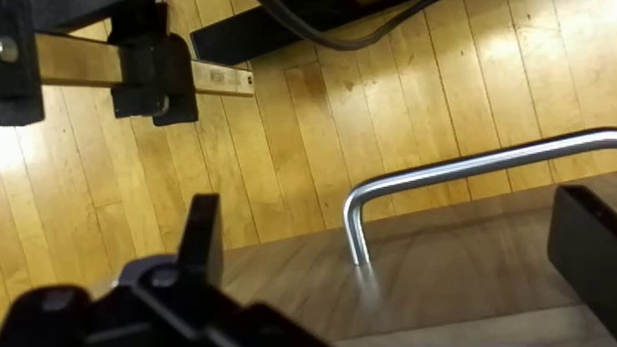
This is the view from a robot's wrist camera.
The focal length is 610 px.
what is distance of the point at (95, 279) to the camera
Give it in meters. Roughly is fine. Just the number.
1.07
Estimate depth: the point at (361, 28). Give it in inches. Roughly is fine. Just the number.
36
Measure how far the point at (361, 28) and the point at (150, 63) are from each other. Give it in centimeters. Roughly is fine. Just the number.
71
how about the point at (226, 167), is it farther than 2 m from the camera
No.
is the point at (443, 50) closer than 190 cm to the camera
Yes.
